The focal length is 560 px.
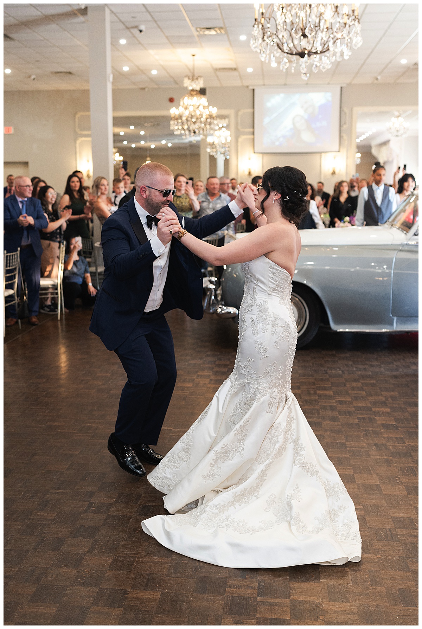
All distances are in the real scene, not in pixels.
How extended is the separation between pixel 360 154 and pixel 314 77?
26.0 feet

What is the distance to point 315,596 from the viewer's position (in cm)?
223

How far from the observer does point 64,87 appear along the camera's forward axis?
1585cm

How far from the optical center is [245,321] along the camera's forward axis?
2.91 m

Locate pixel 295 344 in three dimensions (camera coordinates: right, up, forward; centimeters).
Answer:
(44, -15, 291)

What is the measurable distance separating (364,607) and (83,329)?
5377mm

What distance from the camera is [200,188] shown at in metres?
10.0

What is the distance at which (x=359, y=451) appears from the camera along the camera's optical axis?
3549mm

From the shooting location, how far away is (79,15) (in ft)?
31.6

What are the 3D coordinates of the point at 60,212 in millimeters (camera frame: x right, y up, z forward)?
(-2250, 1526, 8352)

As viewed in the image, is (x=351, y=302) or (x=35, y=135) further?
(x=35, y=135)

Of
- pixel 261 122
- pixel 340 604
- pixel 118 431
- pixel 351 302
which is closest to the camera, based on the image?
pixel 340 604

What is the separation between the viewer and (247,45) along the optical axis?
38.4 ft

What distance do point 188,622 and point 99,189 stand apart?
7.25m

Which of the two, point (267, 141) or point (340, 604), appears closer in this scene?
point (340, 604)

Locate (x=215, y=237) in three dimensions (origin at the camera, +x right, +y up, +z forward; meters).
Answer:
(0.05, 0.93, 6.72)

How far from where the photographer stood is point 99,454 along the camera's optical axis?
353 centimetres

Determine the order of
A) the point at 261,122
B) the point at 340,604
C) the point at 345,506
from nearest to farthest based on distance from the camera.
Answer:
the point at 340,604 < the point at 345,506 < the point at 261,122

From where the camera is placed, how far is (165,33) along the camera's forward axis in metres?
10.8

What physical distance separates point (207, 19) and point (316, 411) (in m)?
8.45

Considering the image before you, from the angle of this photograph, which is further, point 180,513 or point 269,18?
point 269,18

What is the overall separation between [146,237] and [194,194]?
19.9ft

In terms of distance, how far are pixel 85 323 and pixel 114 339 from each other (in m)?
4.33
